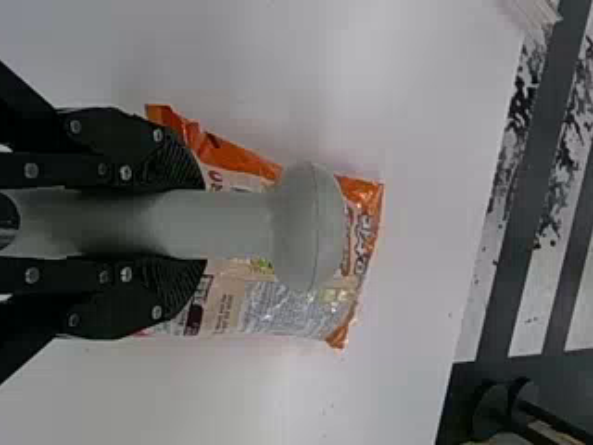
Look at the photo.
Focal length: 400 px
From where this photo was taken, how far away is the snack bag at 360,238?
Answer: 36.4cm
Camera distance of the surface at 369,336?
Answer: 46.3cm
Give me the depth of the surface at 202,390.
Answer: 36.3cm
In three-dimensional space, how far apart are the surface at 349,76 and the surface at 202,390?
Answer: 32.3cm
